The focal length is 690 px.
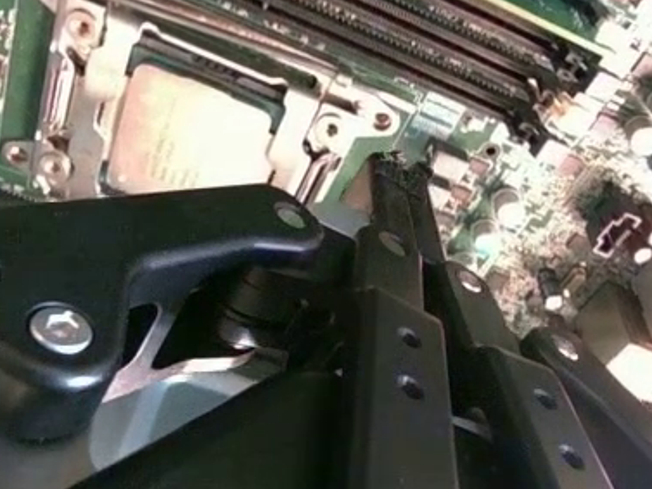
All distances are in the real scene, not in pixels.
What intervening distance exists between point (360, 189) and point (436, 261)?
0.096 ft

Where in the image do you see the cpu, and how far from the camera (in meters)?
(191, 125), 0.186 meters

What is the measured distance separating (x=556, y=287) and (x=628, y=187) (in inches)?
1.47

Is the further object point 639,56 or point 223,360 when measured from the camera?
point 639,56

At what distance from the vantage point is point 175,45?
17.7 centimetres

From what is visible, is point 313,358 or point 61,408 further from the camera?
point 313,358

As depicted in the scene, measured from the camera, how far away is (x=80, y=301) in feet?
0.254

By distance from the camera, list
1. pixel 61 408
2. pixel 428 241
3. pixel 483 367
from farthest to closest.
pixel 428 241
pixel 483 367
pixel 61 408

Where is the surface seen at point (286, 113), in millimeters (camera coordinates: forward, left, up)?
(183, 11, 35)

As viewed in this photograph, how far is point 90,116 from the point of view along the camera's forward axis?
0.620 feet

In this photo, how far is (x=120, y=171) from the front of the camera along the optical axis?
0.648 ft

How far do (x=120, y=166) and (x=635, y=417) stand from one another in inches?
5.87

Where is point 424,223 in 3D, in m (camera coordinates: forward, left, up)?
(0.147, -0.021, 0.004)

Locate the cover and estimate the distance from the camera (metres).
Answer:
[70,88], 0.185 metres

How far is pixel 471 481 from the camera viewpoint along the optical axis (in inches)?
3.25

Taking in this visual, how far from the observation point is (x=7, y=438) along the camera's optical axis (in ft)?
0.233

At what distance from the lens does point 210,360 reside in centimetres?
10.7

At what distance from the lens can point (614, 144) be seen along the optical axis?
18.9 cm
